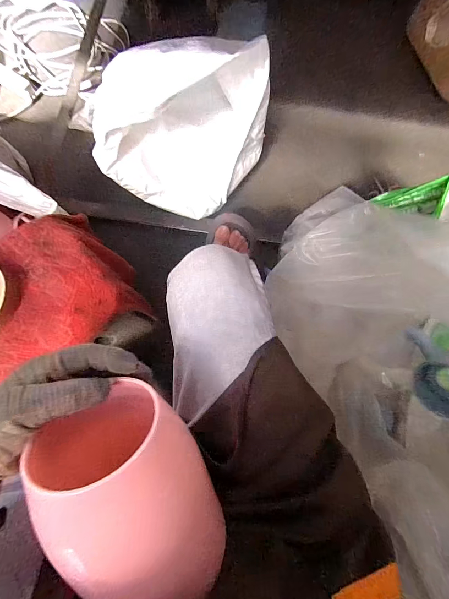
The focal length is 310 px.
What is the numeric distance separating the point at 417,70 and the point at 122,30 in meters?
0.96

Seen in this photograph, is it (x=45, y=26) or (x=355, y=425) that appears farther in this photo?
(x=45, y=26)

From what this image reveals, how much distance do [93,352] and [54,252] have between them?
0.830 ft

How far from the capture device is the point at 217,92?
918 millimetres

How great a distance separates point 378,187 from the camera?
90.3 centimetres

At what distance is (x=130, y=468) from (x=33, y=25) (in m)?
1.41

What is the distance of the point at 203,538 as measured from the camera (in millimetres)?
280

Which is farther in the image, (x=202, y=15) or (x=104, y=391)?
(x=202, y=15)

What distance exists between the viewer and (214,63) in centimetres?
53.0

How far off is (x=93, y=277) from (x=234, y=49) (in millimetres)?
442

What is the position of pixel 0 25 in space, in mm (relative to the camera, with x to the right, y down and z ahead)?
(-725, -889, 1014)

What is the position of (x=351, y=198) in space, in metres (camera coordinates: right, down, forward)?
(0.263, -0.209, 0.647)

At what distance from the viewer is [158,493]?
0.850 ft

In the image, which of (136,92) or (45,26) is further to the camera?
(45,26)

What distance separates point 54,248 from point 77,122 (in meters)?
0.53

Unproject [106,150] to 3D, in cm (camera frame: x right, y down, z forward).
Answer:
(-22.4, -28.4, 59.5)

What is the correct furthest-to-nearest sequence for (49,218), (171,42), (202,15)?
(202,15), (171,42), (49,218)

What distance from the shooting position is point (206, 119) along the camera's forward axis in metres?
0.97

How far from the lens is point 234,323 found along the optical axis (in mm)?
318

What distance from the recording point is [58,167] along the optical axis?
819 mm

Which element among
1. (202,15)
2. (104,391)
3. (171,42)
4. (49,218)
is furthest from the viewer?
(202,15)

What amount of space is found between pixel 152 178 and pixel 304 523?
0.67 meters

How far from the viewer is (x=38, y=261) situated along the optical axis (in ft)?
1.46
